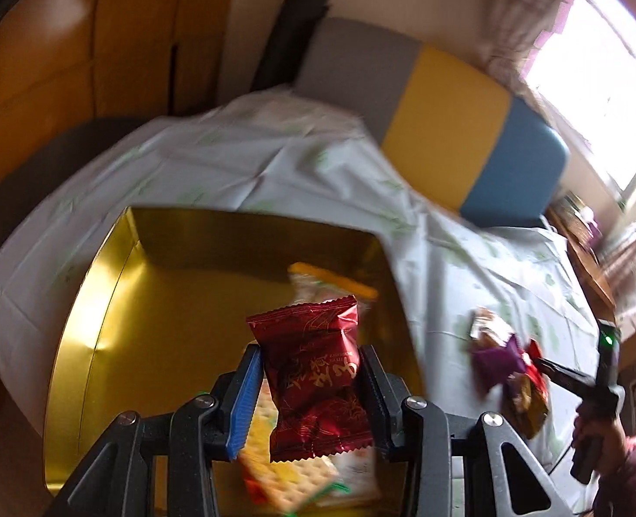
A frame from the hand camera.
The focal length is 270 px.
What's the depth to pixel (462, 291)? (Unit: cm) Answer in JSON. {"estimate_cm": 34.0}
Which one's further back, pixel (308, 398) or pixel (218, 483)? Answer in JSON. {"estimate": "pixel (218, 483)"}
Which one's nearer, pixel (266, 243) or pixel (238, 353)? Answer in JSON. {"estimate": "pixel (238, 353)"}
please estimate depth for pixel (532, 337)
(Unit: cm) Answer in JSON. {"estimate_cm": 33.4}
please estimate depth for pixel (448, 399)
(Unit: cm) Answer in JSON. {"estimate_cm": 22.6}
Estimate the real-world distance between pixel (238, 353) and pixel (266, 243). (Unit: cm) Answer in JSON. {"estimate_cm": 12.0}
